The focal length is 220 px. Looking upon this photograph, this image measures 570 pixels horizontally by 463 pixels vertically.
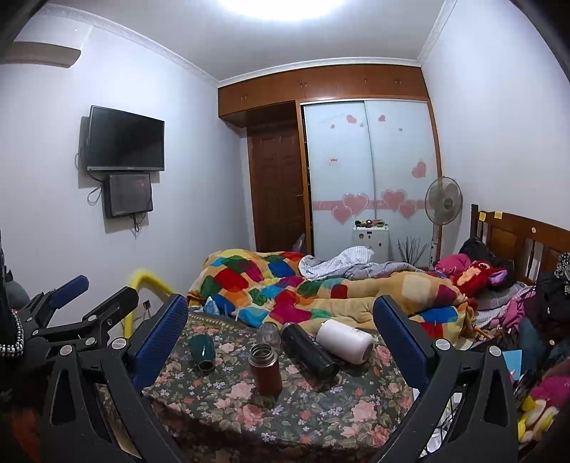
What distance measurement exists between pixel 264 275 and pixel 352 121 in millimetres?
1910

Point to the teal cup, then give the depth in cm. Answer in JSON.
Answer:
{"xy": [202, 351], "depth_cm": 48.8}

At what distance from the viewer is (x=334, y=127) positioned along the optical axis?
7.100 ft

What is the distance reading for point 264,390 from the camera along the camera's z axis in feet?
1.302

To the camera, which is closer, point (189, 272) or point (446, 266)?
point (446, 266)

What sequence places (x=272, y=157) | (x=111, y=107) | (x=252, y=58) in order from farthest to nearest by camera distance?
(x=272, y=157)
(x=252, y=58)
(x=111, y=107)

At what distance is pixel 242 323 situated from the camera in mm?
869

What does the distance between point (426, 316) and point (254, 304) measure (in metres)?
0.759

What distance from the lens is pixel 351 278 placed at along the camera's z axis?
3.342 ft

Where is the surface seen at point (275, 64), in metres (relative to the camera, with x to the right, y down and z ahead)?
(-0.027, -2.048, 2.049)

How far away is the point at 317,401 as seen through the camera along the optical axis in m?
0.367

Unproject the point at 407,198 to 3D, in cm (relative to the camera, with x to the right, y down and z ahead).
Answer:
(140.1, -40.4, 205.2)

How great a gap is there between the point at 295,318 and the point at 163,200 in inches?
58.65

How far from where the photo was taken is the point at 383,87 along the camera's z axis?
1.852 m

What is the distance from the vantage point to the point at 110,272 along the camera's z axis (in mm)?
1160

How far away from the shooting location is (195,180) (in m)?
2.138

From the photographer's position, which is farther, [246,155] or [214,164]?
[246,155]

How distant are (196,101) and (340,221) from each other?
2.119 metres
